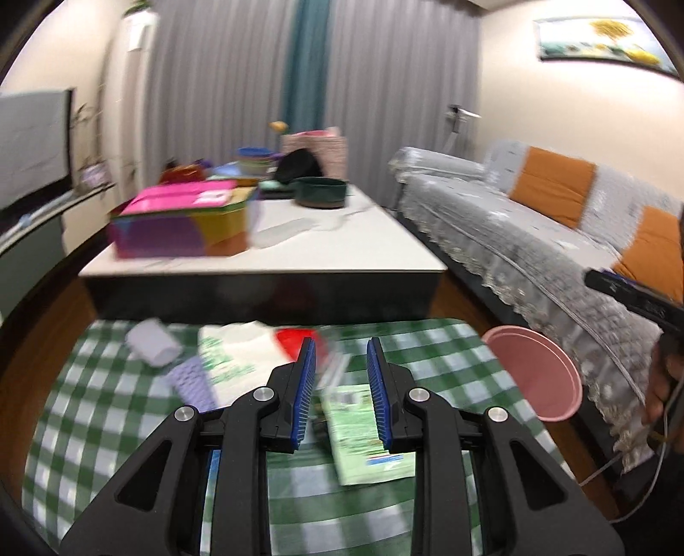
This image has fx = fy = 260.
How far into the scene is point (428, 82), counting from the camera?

174.8cm.

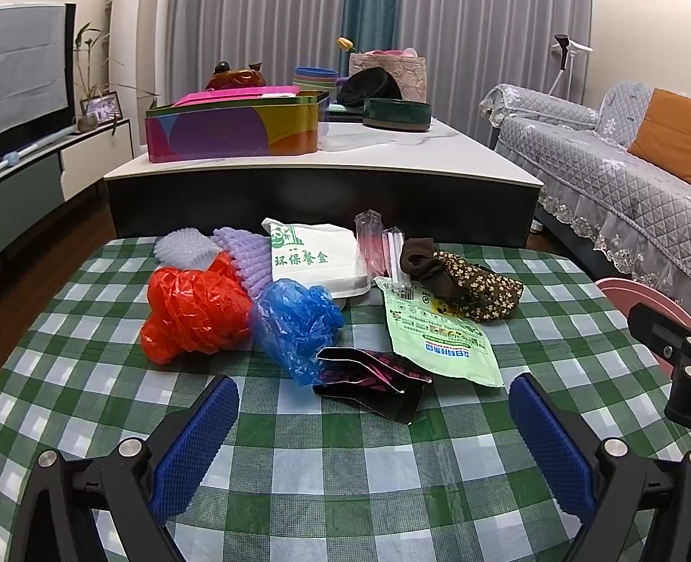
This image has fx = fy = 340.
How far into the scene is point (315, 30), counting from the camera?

169.8cm.

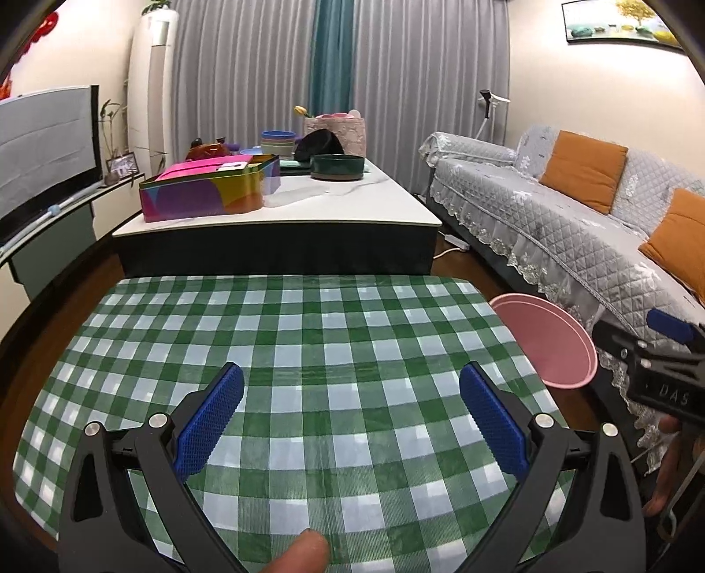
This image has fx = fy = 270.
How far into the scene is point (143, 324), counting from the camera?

31.3cm.

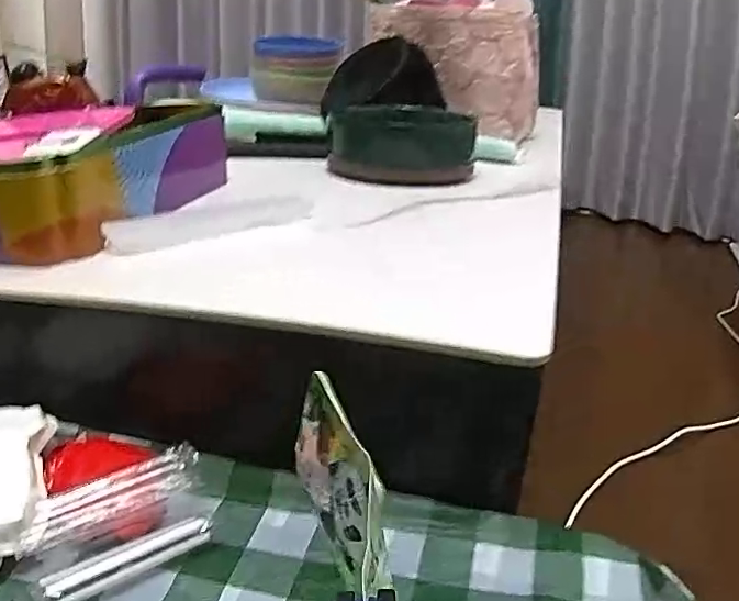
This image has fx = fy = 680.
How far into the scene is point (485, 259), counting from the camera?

43.3cm.

